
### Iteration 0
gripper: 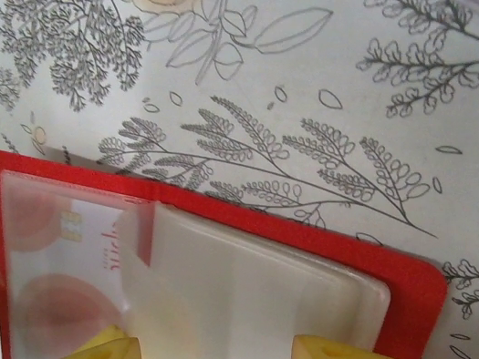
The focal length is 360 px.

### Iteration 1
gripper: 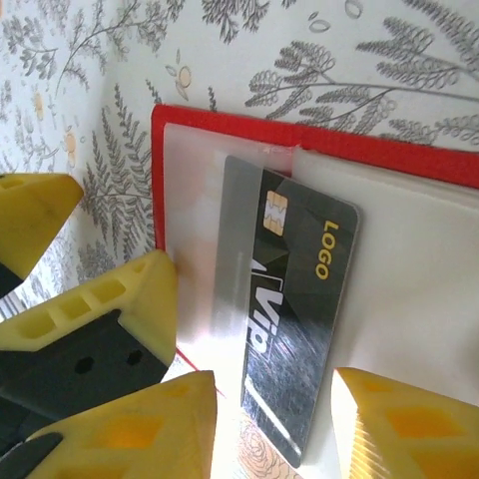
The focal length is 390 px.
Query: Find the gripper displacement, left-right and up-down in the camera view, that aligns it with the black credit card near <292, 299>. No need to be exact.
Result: 6 mm to the right / 7 mm up.
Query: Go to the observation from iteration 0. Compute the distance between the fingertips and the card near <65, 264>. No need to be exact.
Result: 73 mm.
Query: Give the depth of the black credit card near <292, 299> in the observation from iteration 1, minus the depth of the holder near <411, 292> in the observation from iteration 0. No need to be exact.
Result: 29 mm.
